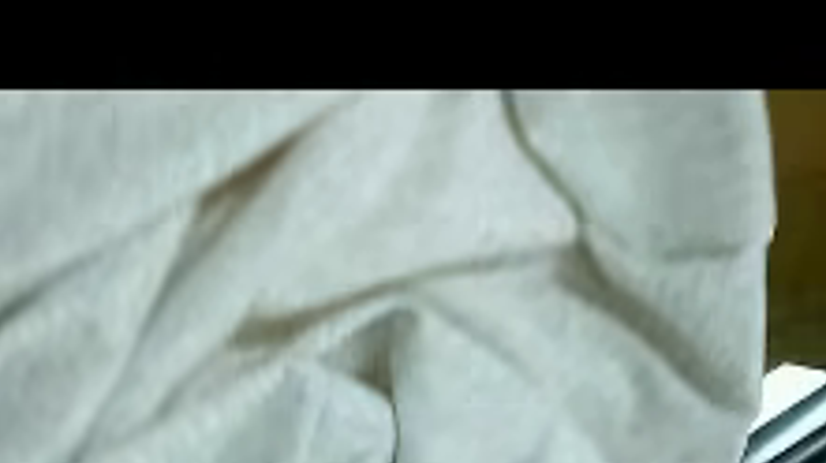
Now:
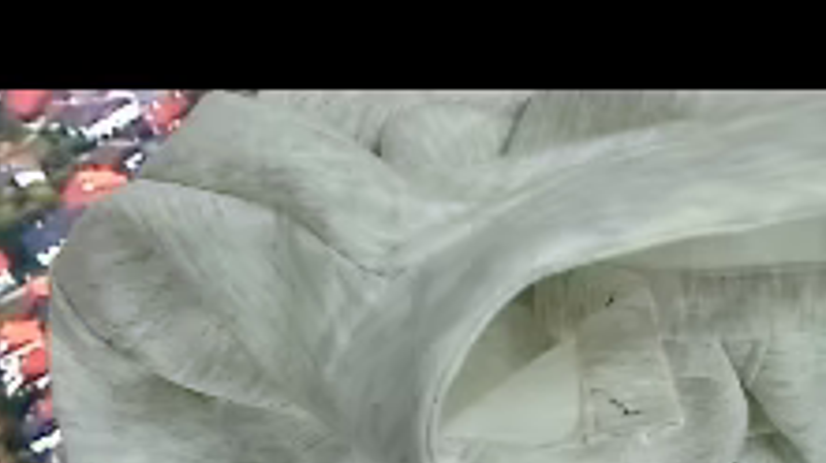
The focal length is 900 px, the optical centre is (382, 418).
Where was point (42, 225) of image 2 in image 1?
out of view
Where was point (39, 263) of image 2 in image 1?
out of view
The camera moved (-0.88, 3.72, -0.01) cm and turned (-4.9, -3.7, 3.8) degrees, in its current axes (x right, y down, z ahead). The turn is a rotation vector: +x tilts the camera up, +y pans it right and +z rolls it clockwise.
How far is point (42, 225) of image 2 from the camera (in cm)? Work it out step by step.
Match in image 1: out of view, so can't triangulate
Estimated depth ≈ 28.7 cm
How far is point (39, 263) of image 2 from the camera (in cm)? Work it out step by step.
Match in image 1: out of view, so can't triangulate
Estimated depth ≈ 28.9 cm
